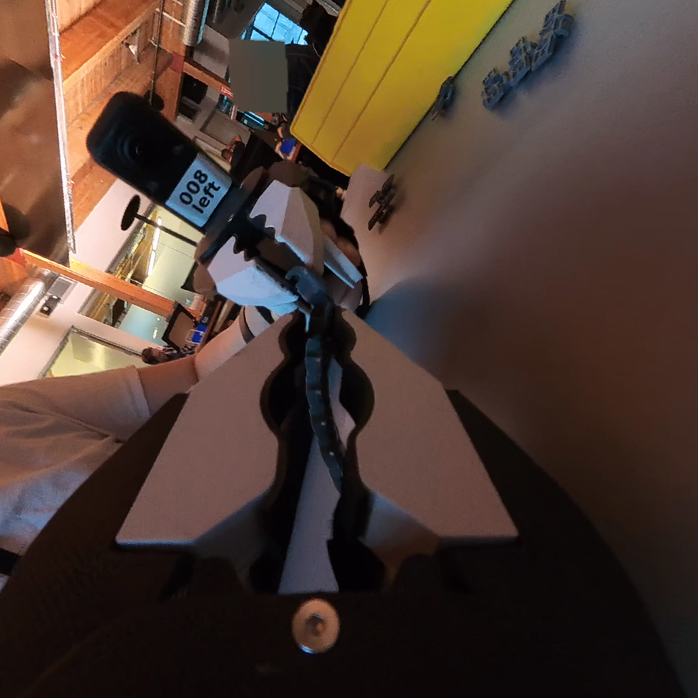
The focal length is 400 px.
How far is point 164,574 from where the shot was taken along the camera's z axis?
0.058 m

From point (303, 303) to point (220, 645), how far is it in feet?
0.383

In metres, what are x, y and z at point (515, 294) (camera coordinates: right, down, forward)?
(0.065, -0.021, 0.162)

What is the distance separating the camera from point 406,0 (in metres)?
0.289

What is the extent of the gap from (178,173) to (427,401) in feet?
0.756

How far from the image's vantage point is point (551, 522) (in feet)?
0.226

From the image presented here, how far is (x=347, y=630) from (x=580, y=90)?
21.8cm

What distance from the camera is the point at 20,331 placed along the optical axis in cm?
449.3

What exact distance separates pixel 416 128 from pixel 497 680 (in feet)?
1.353

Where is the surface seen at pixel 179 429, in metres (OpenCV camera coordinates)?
(-0.036, 0.017, 0.083)

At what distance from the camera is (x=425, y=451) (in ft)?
0.264

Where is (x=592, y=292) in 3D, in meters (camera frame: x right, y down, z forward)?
(0.076, -0.018, 0.131)

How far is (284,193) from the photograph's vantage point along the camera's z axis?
0.190 meters

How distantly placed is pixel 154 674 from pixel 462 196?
0.246 meters

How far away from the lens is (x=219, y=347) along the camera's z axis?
0.431 metres

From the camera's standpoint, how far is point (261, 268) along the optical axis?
0.524ft

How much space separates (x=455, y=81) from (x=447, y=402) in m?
0.338

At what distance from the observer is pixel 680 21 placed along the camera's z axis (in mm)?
145
